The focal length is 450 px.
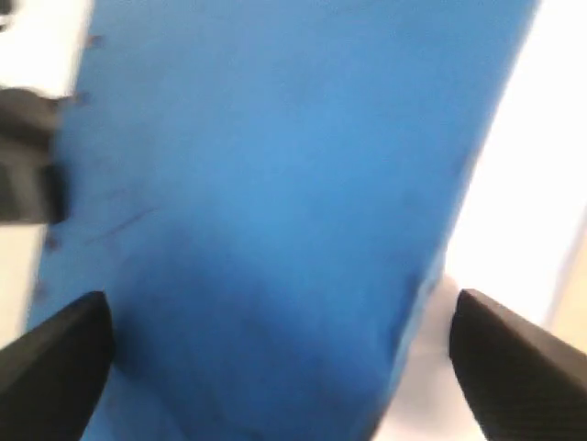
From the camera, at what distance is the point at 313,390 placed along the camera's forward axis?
0.284 feet

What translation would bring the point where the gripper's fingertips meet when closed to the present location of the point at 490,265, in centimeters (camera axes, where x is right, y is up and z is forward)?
(5.8, 1.3, 1.3)

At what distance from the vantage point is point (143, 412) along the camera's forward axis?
0.10 m

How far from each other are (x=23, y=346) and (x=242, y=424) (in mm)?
43

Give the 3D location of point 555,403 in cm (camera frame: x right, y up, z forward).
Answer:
(4.0, -3.1, 6.9)

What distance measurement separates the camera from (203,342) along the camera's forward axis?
0.10 m

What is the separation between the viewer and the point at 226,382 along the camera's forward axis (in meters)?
0.09

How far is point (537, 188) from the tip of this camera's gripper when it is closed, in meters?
0.08

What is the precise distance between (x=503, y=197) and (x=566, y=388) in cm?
7.6

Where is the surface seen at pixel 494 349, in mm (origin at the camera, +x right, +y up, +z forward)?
(39, -29, 88)

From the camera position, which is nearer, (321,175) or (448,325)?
(321,175)

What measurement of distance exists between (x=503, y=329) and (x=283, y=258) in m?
0.05

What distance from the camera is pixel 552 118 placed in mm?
135

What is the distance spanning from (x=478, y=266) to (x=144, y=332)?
9.5 cm

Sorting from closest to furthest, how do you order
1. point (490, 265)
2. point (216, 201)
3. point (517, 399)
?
point (517, 399) → point (216, 201) → point (490, 265)

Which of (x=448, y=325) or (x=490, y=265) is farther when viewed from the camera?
(x=490, y=265)

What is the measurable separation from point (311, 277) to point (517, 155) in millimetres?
85

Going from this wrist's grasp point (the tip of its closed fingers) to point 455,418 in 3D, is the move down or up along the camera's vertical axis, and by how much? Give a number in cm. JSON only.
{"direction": "down", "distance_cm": 2.7}

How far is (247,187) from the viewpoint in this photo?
97mm

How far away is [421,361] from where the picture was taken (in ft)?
0.43

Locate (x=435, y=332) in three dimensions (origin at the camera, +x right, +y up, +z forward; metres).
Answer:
(0.037, -0.034, 0.117)

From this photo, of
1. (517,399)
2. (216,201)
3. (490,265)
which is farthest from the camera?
(490,265)

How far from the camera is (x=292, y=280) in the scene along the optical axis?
9.1cm

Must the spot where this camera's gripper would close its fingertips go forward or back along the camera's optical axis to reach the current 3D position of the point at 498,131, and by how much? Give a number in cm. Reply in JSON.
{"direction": "forward", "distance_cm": 2.2}

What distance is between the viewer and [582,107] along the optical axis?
0.428 feet
